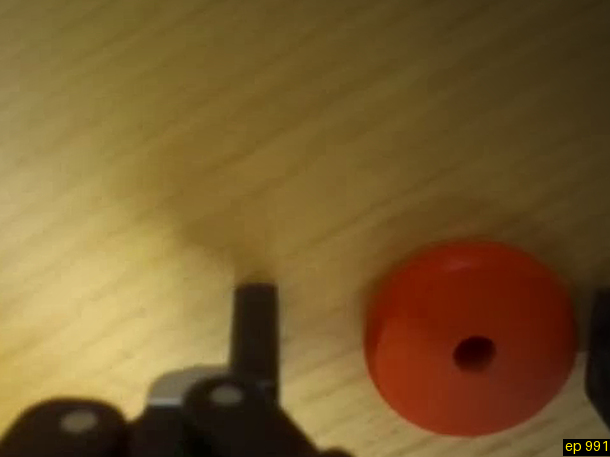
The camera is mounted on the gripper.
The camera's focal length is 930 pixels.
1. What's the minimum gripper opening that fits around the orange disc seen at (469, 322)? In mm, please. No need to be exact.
37 millimeters.
